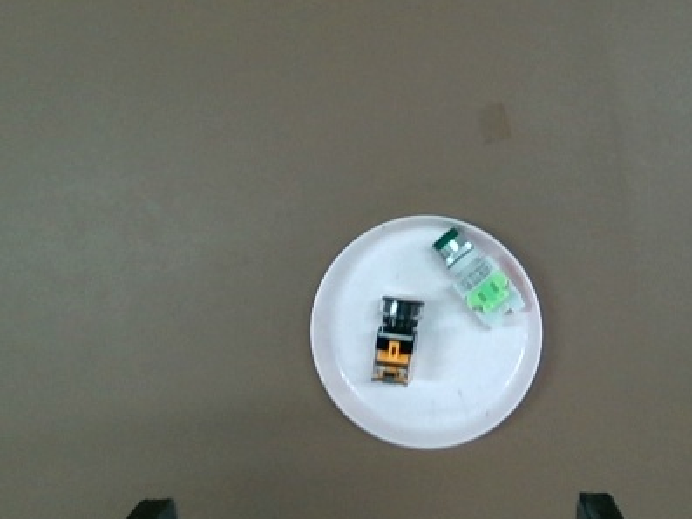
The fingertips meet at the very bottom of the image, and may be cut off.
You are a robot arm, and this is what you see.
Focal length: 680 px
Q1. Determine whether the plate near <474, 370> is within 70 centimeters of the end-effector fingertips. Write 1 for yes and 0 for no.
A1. 1

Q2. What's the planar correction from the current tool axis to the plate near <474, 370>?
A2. 5.1 centimeters right and 6.3 centimeters down

